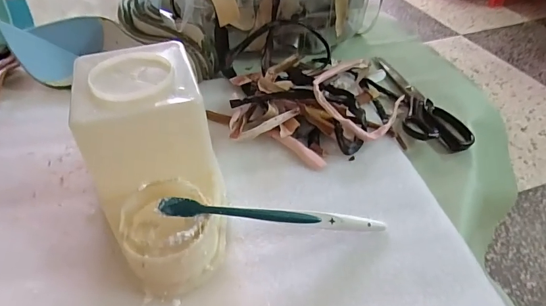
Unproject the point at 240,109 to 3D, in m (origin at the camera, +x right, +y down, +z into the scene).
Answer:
(-0.038, -0.050, 0.448)

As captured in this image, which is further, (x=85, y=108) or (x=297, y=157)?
(x=297, y=157)

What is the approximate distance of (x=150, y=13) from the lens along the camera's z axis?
551mm

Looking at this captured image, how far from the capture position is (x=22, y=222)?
340 mm

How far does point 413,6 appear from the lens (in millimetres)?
2474

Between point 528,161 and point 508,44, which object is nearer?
point 528,161

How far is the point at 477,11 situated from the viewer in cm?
236.8

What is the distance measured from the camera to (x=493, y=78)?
71.29 inches

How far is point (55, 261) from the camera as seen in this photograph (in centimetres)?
31.4

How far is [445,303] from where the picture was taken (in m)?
0.284

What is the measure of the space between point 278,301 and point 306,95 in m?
0.230

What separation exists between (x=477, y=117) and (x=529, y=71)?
1.741 meters

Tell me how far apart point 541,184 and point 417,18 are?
1381 millimetres

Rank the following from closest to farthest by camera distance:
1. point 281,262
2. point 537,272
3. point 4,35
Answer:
point 281,262 < point 4,35 < point 537,272

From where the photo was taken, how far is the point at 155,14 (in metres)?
0.553

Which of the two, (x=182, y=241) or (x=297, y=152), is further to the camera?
(x=297, y=152)

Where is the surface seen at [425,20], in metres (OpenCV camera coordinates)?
(0.908, -0.794, 2.299)

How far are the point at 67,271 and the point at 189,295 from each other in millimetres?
103

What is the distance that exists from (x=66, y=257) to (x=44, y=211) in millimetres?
60

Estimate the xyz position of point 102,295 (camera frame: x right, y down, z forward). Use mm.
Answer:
(-130, 110, 295)

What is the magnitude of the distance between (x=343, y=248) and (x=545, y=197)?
1.272m

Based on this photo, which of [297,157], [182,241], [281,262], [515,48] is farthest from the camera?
[515,48]

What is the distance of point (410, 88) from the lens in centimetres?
50.9
